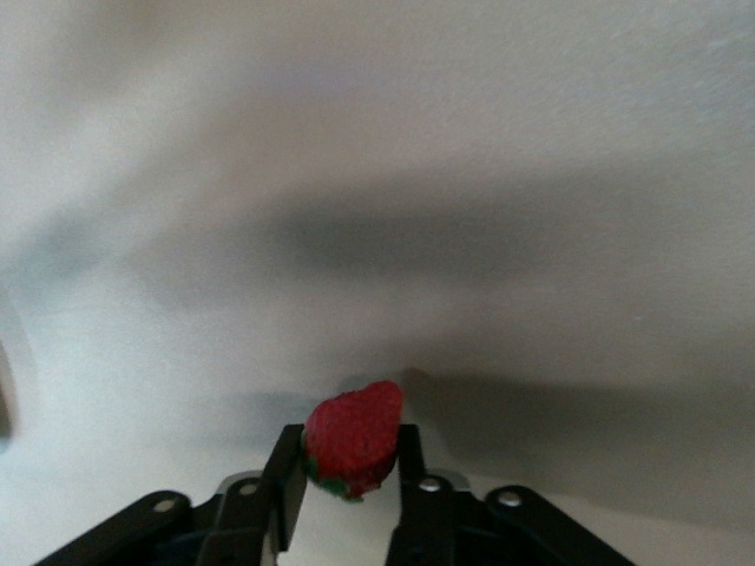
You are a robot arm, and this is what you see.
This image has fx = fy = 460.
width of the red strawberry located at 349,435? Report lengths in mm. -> 28 mm
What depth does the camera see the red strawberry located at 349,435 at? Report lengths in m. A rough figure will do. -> 0.13 m
